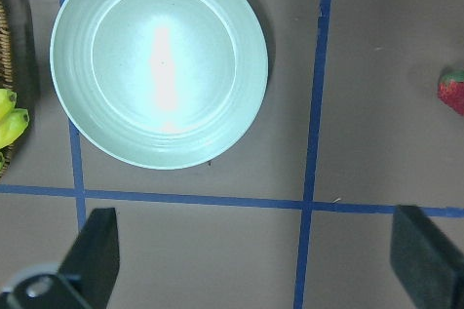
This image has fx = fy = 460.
Counting everything to the gripper's left as seen by the camera, is the small red strawberry at column 457, row 86 one of the things counted?
No
Say the plate at column 160, row 53 is blown leftward. Does it drift toward the middle or the edge of the image?
The edge
If a crop mistakenly cut the part of the plate at column 160, row 53 out of the photo, which half was removed, right or left?
Left
